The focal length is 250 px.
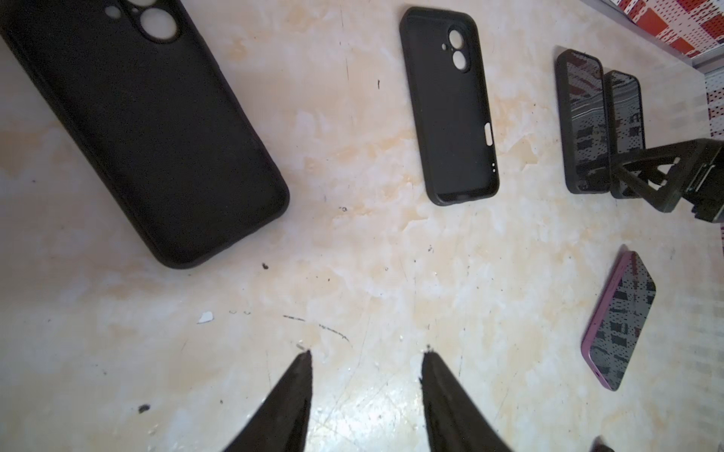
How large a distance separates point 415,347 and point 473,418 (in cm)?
13.5

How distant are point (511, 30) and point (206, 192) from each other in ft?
1.03

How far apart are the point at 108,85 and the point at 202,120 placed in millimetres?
42

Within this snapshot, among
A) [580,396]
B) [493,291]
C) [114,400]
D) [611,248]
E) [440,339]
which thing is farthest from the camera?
[611,248]

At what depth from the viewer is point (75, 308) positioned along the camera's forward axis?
0.398 feet

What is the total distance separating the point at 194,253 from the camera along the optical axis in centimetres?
14.0

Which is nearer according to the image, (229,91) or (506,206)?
(229,91)

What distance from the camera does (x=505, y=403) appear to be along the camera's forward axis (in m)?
0.23

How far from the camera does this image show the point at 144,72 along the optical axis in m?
0.14

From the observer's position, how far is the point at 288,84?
168mm

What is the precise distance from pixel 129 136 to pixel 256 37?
92 millimetres

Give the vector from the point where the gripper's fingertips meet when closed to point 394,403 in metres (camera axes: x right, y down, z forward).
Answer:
(0.020, 0.070, 0.089)

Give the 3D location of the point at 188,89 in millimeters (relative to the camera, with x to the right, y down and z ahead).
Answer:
(-100, -70, 143)

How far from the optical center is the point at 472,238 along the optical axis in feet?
0.73

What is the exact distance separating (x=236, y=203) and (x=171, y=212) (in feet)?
0.10

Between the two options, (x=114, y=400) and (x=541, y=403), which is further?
(x=541, y=403)

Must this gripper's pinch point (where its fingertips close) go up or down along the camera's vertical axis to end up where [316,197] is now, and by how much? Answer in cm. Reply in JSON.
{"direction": "up", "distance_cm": 6.7}

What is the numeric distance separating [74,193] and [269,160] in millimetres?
92

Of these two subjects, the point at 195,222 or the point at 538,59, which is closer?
the point at 195,222

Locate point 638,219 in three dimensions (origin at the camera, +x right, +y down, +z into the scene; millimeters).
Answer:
(361, -5, 339)

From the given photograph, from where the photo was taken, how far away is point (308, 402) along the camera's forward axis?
0.10 meters

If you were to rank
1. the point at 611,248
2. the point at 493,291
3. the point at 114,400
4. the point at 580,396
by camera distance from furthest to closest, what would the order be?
the point at 611,248 → the point at 580,396 → the point at 493,291 → the point at 114,400

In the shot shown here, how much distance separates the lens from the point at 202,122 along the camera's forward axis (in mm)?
145

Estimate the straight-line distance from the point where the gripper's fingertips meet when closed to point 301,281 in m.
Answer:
0.08

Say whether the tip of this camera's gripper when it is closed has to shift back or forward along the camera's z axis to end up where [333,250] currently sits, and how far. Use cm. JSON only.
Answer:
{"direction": "forward", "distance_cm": 7.9}

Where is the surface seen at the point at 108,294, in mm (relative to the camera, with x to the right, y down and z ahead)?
(-128, 33, 126)

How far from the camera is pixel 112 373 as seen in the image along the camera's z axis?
125 mm
